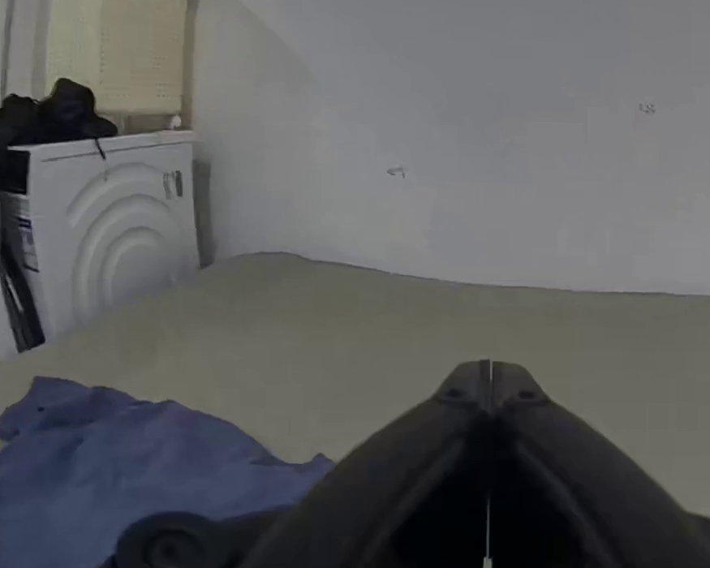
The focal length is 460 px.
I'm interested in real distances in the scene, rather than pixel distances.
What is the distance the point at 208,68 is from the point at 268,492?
1.25m

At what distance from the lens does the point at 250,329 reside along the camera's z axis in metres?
0.89

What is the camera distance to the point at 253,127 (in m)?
1.31

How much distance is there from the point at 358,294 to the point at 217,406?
0.49 m

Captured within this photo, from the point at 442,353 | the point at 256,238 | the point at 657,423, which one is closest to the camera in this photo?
the point at 657,423

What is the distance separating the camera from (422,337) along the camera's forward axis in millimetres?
856

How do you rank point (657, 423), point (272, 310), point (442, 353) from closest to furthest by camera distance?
point (657, 423), point (442, 353), point (272, 310)

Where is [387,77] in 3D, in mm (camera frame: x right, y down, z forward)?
(67, -527, 1108)

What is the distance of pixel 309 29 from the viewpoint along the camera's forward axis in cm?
114.9

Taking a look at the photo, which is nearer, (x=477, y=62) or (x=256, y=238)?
(x=477, y=62)

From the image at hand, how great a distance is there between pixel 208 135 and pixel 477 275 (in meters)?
0.92

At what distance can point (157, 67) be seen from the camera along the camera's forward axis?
45.81 inches

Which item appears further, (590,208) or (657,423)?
(590,208)

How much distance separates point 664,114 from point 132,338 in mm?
1258

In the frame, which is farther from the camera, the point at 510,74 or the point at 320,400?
the point at 510,74

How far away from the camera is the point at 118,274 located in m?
1.08

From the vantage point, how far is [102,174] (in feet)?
3.20

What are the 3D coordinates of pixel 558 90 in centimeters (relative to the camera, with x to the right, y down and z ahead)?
(47.8, -46.0, 95.3)

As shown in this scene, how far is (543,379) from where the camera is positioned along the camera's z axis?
68.4 centimetres

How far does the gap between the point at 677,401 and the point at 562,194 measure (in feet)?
2.05

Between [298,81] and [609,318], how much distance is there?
101.1cm

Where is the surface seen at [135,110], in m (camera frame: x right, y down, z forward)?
(-0.622, -0.420, 1.137)

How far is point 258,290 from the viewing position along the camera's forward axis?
1086 millimetres
